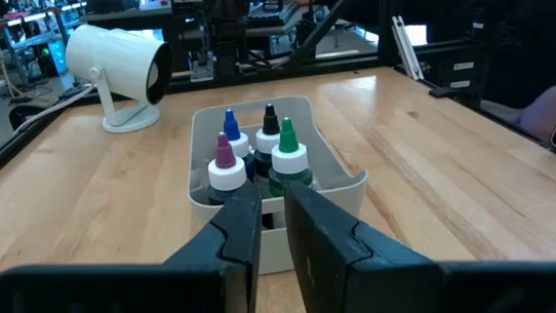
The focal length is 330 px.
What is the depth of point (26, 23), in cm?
399.8
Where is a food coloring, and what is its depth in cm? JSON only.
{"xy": [226, 174], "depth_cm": 24.4}
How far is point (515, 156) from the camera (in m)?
0.393
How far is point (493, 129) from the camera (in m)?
0.452
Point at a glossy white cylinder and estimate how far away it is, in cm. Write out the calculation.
Location: (118, 61)
Opposite edges: (107, 132), (123, 30)
Span in the image = √((123 − 107)² + (132 − 30)²) = 103 px
Actual span ≈ 17.8 cm
Depth = focal length × actual span ÷ span in the image = 330 × 17.8 ÷ 103 = 57.0 cm
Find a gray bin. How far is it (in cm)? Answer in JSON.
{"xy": [344, 190], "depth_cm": 24.9}
